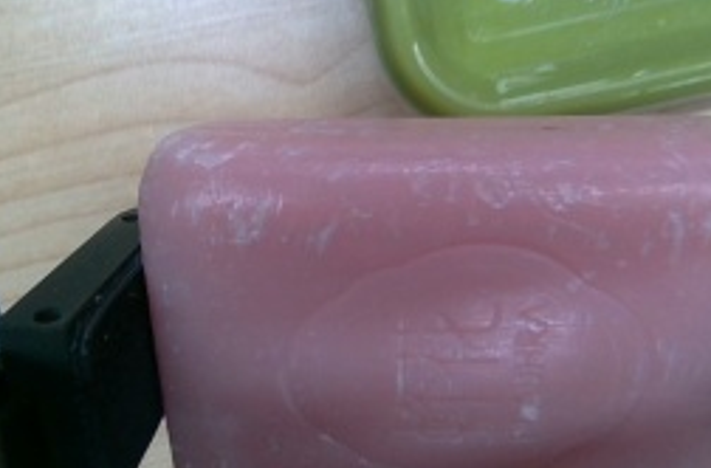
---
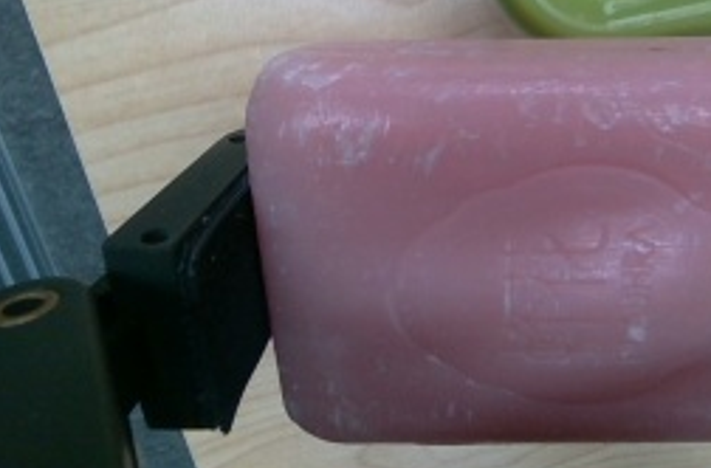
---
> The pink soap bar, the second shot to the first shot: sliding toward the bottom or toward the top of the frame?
toward the bottom
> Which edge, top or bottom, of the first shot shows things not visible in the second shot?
top
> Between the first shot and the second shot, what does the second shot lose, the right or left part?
right
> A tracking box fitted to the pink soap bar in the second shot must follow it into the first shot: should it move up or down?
down
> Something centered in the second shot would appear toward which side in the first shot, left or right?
left
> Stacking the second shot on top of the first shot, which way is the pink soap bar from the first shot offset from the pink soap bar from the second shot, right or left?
left
